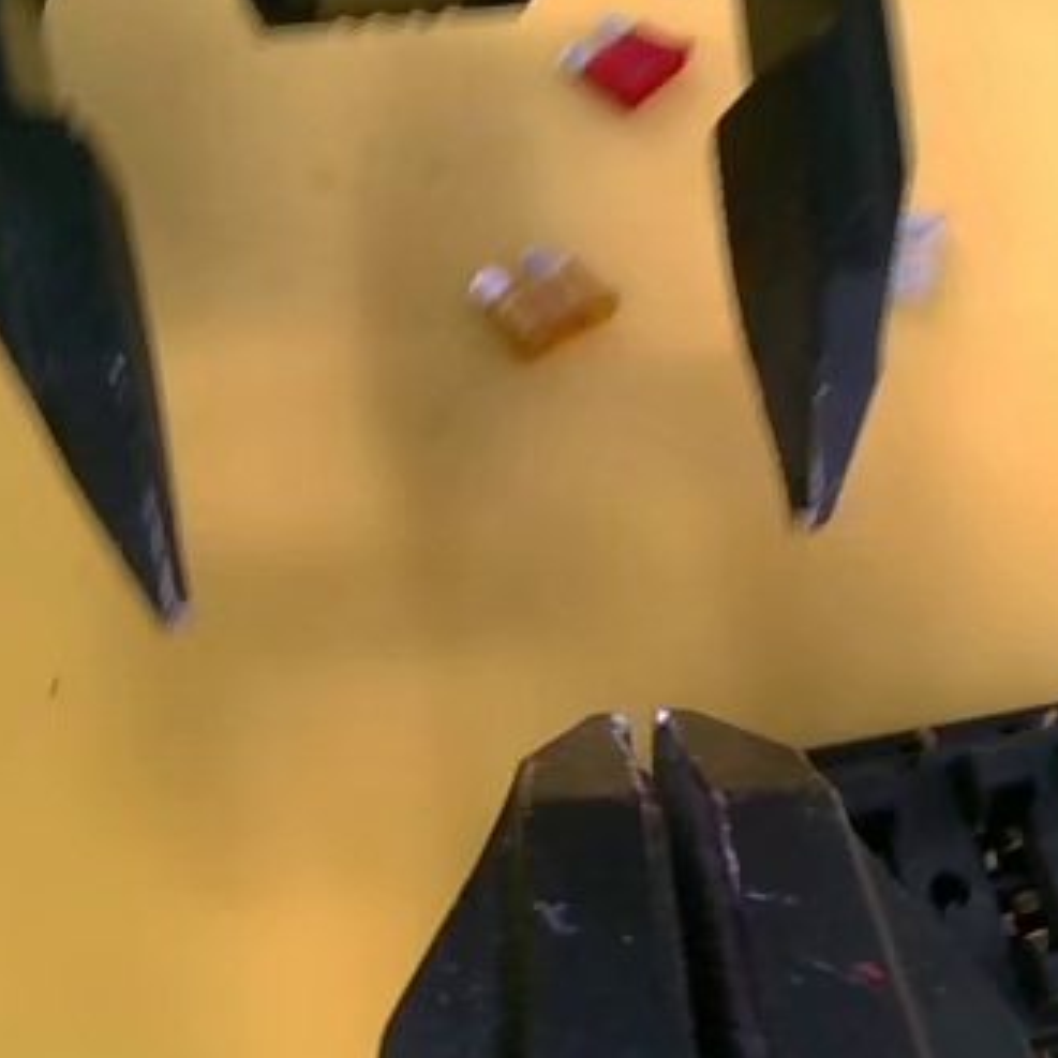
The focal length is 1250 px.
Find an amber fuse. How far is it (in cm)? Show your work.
Location: (541, 297)
Opposite edges: (490, 323), (589, 269)
Size in the image = √((589 − 490)² + (323 − 269)²) = 113 px
True size ≈ 1.9 cm
Depth = focal length × true size / size in the image = 1250 × 1.9 / 113 = 21.0 cm
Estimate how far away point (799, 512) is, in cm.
14.4
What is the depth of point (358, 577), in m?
0.185
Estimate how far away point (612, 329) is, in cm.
20.5
